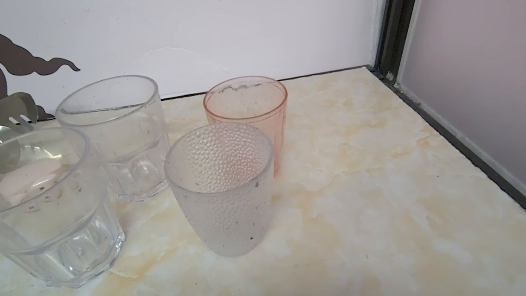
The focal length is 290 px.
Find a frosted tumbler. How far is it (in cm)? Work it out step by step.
Pixel: (213, 205)
Opposite edges: (172, 190), (271, 190)
Span in the image = 271 − 172 = 99 px
True span ≈ 6.2 cm
Distance from the camera = focal length × true span / span in the image = 290 × 6.2 / 99 = 18.2 cm
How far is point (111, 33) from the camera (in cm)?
41.6
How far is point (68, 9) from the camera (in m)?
0.39
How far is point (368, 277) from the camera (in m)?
0.20
